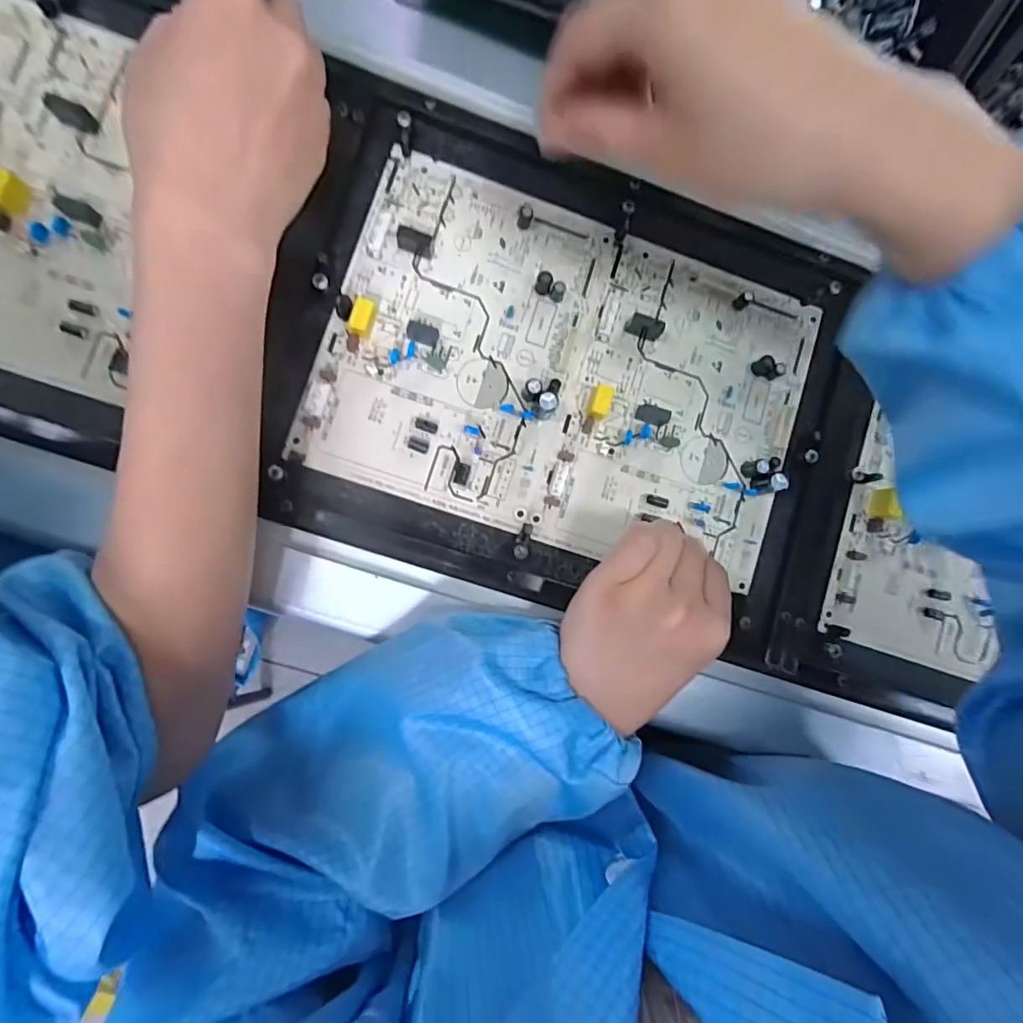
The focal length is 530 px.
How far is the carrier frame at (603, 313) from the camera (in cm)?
32.0
